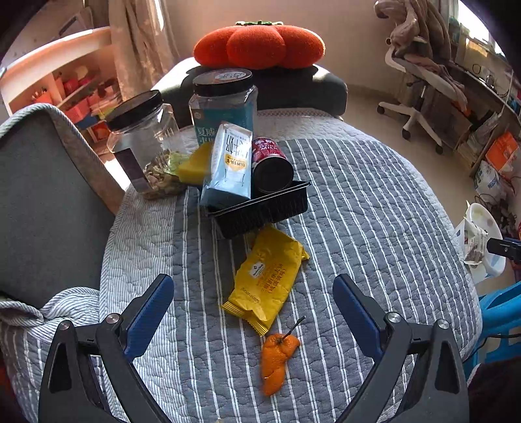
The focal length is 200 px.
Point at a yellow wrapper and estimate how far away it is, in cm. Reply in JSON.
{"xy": [264, 279], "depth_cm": 21.2}
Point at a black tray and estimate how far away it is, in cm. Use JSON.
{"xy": [243, 218], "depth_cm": 18.7}
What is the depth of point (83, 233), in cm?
18.1
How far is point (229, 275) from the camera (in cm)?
22.9
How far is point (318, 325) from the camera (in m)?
0.19
